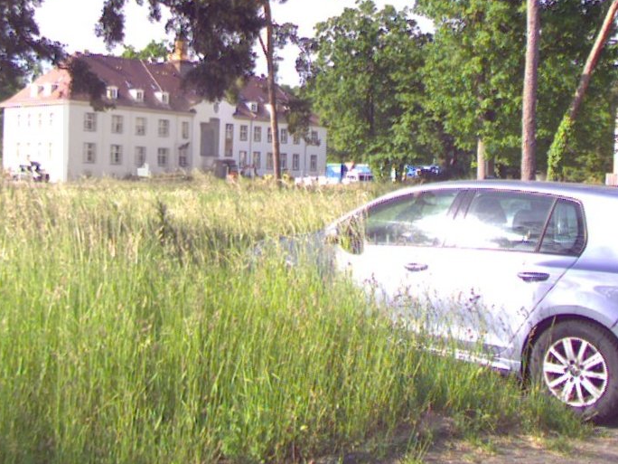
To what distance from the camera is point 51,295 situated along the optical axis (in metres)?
4.50

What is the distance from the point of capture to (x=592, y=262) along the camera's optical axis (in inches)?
234

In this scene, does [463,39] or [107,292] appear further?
[463,39]

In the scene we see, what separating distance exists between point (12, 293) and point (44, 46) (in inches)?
326

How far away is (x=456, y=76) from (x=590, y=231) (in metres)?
51.4

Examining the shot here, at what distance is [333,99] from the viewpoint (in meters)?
79.1

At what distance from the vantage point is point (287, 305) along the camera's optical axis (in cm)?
553

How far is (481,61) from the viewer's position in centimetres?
5518

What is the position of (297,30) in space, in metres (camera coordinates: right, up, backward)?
(-0.93, 13.95, -64.24)

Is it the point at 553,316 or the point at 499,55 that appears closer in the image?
the point at 553,316

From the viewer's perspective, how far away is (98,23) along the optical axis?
44.2ft

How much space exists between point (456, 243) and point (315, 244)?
131 centimetres

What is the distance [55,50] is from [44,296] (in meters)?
8.24

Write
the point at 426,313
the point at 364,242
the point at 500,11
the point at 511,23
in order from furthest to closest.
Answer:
1. the point at 511,23
2. the point at 500,11
3. the point at 364,242
4. the point at 426,313

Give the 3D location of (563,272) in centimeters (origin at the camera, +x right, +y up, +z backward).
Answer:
(161, -24, -602)

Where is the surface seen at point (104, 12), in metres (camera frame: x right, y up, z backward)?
(-3.18, 3.27, -13.52)

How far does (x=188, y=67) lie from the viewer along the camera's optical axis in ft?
32.6

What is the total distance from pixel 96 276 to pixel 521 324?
2.98 m

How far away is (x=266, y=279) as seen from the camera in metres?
5.37

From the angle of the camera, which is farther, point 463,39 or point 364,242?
point 463,39

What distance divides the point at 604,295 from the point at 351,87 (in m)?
75.1

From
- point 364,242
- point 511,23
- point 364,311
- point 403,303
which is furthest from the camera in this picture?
point 511,23

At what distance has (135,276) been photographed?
497cm
